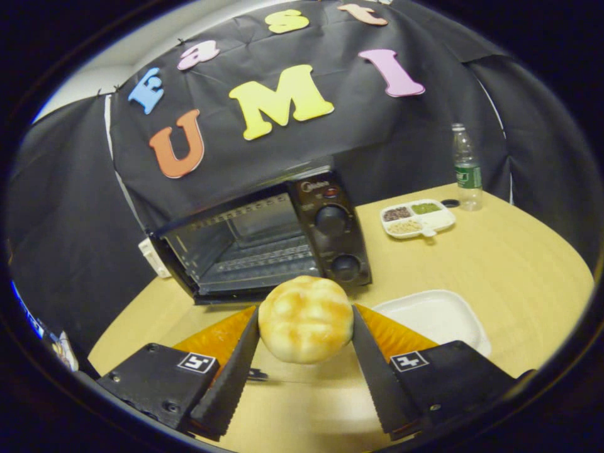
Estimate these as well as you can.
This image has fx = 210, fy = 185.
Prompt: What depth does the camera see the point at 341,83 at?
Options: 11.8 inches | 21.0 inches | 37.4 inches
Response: 21.0 inches

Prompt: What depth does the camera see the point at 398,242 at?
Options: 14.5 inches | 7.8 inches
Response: 14.5 inches

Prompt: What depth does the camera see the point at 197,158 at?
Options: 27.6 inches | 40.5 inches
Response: 27.6 inches

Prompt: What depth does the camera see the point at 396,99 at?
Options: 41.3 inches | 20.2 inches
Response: 20.2 inches

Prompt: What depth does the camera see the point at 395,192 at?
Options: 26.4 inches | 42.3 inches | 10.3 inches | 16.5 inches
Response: 26.4 inches

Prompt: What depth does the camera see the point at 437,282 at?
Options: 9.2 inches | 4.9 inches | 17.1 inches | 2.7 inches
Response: 9.2 inches

